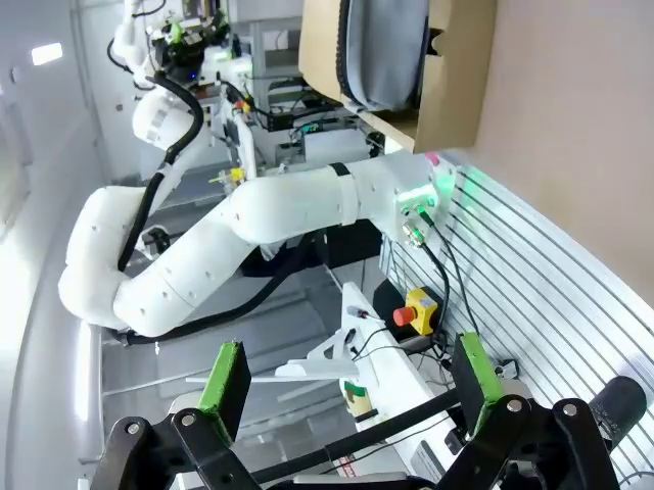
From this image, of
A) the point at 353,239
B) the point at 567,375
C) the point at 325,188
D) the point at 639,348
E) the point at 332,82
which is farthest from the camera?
the point at 353,239

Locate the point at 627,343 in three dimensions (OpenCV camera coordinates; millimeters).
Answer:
(273, 81, 251)

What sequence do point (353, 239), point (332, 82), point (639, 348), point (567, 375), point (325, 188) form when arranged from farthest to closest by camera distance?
point (353, 239) > point (325, 188) > point (332, 82) > point (567, 375) > point (639, 348)

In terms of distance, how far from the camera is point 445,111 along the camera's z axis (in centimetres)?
31.4

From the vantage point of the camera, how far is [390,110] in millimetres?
408

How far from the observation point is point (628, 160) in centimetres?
21.8

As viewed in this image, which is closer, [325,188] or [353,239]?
[325,188]

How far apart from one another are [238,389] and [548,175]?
0.315 m

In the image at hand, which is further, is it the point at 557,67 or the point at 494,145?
the point at 494,145

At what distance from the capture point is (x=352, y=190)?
1.584 feet

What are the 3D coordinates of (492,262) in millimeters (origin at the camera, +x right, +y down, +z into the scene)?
(186, 10, 393)

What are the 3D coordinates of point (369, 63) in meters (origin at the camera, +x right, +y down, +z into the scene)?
(0.046, -0.205, 0.364)

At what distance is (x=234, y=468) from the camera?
0.080m

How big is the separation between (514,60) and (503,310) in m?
0.271

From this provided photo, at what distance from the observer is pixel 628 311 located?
0.810 feet

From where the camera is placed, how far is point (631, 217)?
230 mm

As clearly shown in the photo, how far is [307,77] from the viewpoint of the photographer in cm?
47.2

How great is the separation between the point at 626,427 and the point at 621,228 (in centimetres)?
17.7

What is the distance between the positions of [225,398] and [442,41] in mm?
305

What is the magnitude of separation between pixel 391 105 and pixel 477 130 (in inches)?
4.03

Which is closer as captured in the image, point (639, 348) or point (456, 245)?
point (639, 348)

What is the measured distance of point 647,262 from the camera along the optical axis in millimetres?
223

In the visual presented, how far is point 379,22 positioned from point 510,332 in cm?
37.2
